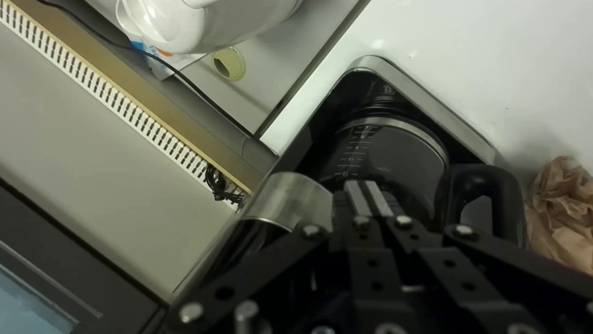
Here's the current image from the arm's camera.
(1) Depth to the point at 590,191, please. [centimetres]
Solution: 35.8 cm.
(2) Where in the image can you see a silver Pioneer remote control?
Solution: Not visible.
